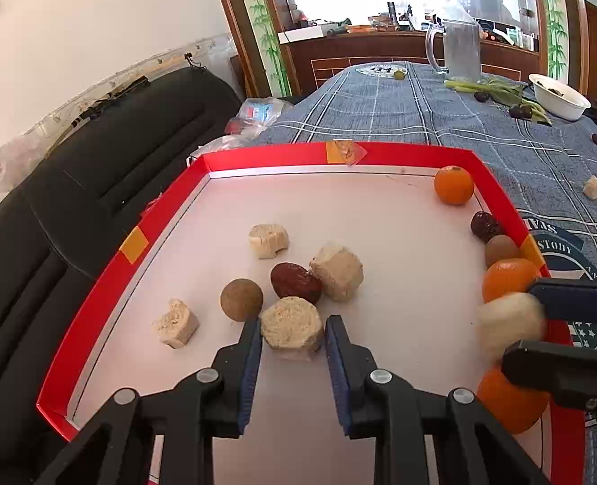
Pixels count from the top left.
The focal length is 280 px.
I want to know how far the tan hexagonal block at 293,330 is from the camera. (in cm) Roughly 11.3 cm from the viewpoint.
the depth at pixel 350,467, in cm? The depth is 8.2 cm.
Compare the depth of the red-rimmed tray at 286,157 and the brown round fruit at 242,299. Which is farther? My answer is the red-rimmed tray.
Pixel 88,252 from the brown round fruit at 242,299, distance, in cm? My estimate is 73.4 cm.
how far between the blue plaid tablecloth at 385,107 and the red-rimmed tray at 286,157
(in cm) About 22.7 cm.
From the camera, how far is the blue plaid tablecloth at 385,107, in cm? About 36.9 cm.
camera to pixel 448,299 distance pls
(in cm) I'd estimate 13.2 cm.
